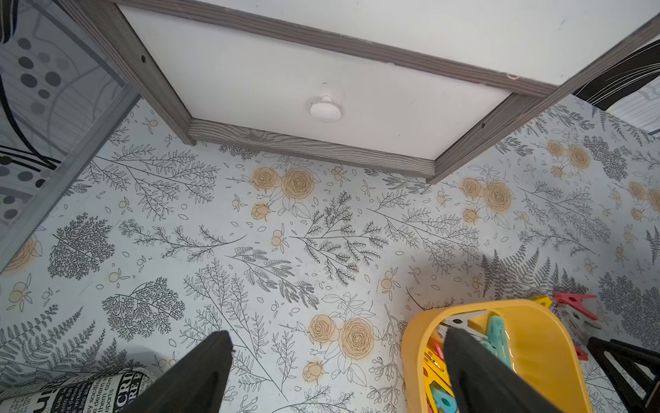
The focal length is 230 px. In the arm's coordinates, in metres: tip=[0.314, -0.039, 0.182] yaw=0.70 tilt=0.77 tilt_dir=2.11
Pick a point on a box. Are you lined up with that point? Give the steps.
Box: at (411, 342)
Where the gripper would land if lowered vertically: (311, 302)
Error right in the image ~ 0.100 m
Error up in the image ~ -0.035 m
Image right, in the arm's axes = (cos(yaw), sin(yaw)) = (cos(0.70), sin(0.70)) = (0.765, 0.644)
Image up, in the arm's axes = (-sin(yaw), cos(yaw)) = (-0.644, 0.765)
Move = error right * image right + error up * image up = 0.100 * (0.765, 0.644) + (-0.035) * (-0.644, 0.765) = (0.099, 0.038) m
Target = tip + move = (0.314, -0.039) + (0.099, 0.038) = (0.413, -0.001) m
Length of the move = sqrt(0.099**2 + 0.038**2) = 0.106 m
Lined up (within 0.02 m)? 0.106 >= 0.02, so no
